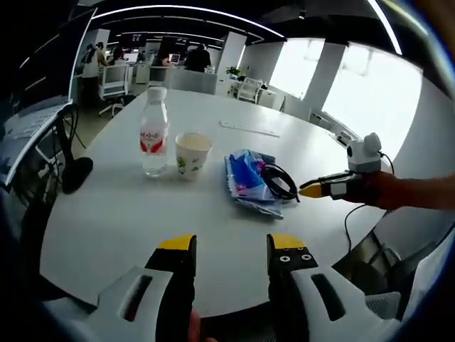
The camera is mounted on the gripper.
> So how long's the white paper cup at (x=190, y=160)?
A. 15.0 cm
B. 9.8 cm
B
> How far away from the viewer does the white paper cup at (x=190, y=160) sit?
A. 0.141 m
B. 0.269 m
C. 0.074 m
B
